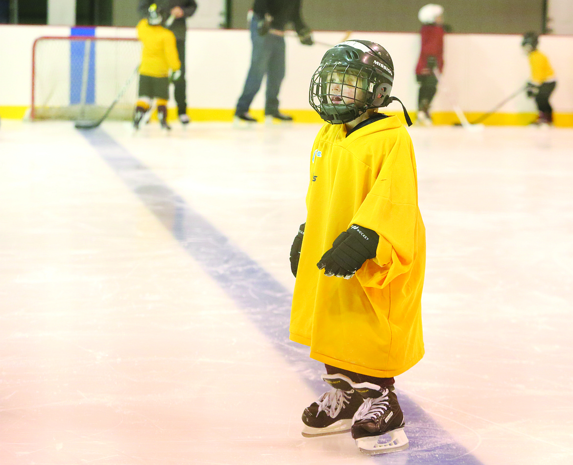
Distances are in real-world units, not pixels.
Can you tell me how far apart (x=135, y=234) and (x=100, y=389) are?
279cm

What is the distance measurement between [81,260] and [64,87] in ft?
35.7

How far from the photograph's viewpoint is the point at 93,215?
6371 mm

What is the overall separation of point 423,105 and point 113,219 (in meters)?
11.4

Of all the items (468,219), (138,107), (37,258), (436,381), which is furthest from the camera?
(138,107)

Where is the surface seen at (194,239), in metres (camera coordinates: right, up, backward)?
(-0.34, -0.02, -5.61)

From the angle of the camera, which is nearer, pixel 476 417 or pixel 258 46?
pixel 476 417

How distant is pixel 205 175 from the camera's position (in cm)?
879

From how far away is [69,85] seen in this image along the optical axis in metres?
15.5

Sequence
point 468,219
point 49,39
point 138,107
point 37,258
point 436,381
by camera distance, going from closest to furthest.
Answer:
point 436,381 < point 37,258 < point 468,219 < point 138,107 < point 49,39

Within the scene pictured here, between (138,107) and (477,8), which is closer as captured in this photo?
(138,107)

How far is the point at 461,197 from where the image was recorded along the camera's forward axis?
7656mm

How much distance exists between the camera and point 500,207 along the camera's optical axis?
7.15 m

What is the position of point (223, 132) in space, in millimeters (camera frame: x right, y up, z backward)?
(-610, 971, -14672)

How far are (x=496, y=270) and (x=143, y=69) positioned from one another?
9.09 m

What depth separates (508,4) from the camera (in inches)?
721

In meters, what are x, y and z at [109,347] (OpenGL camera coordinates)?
(-0.40, -0.26, -3.40)

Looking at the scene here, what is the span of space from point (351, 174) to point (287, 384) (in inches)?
26.7

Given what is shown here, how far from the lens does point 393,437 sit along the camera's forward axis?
2.57 m

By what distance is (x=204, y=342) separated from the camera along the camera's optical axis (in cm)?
349

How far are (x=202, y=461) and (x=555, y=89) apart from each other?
1589 cm

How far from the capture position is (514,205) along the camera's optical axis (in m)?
7.23

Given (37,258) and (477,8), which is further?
(477,8)
